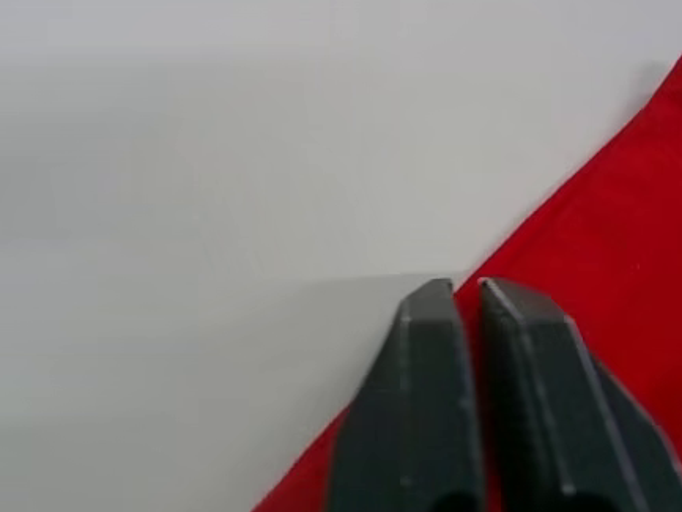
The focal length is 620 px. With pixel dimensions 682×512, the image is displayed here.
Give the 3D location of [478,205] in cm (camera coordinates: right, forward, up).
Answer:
(2.5, 11.2, 0.9)

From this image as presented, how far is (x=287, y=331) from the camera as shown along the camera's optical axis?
0.333 feet

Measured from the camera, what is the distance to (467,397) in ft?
0.21

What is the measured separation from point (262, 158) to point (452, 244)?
38 mm

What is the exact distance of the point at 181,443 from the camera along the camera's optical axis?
0.309 feet

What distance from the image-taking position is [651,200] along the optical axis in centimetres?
10.9

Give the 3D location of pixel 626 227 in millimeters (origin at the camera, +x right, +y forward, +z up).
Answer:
(51, 107, 5)

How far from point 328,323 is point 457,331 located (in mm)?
33

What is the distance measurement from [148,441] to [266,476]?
18mm

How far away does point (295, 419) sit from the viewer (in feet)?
0.31

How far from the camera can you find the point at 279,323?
0.10 m

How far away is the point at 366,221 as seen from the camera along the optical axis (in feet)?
0.36

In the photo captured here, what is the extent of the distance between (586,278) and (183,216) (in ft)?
0.23

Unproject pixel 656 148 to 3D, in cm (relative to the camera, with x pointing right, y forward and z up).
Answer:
(6.0, 11.4, 2.1)

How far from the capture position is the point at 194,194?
4.43 inches

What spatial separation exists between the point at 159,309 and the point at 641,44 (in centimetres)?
11.3

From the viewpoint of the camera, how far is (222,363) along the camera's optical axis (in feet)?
0.33

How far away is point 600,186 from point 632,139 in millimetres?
14
